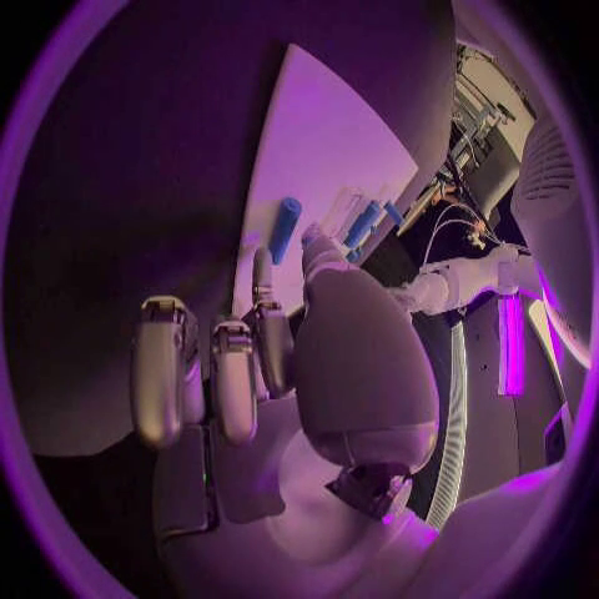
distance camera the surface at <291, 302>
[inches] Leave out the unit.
13.2

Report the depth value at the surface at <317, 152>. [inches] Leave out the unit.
3.9

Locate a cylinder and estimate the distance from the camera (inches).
<285, 226>, 4.8 in

